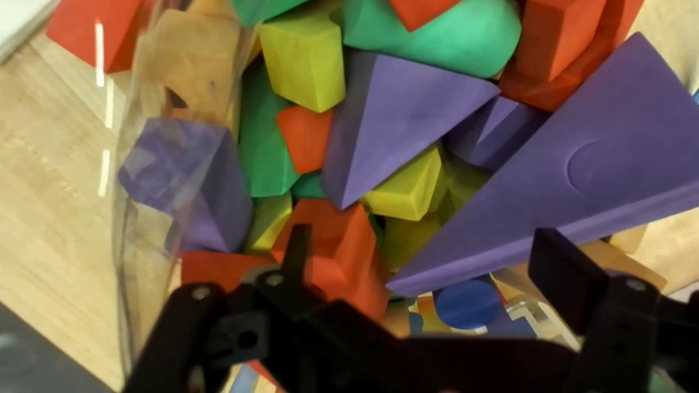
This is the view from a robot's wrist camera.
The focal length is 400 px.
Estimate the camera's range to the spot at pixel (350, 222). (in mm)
196 mm

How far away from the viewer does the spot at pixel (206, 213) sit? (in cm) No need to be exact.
18 cm

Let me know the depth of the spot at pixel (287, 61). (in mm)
187 mm

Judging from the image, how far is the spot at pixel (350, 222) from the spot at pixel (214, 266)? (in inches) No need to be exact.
3 in

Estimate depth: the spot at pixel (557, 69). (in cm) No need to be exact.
18 cm

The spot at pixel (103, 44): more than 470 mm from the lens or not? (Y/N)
N

